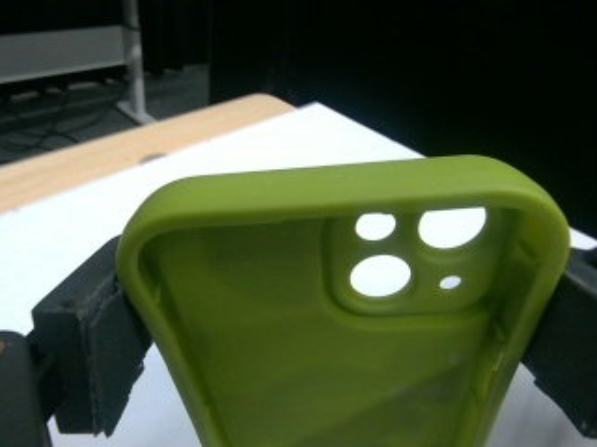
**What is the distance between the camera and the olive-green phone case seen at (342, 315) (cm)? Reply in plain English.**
Maybe 8.7 centimetres.

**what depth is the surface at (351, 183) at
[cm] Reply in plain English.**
Roughly 6.9 centimetres.

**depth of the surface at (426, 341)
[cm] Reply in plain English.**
Maybe 9.1 centimetres.

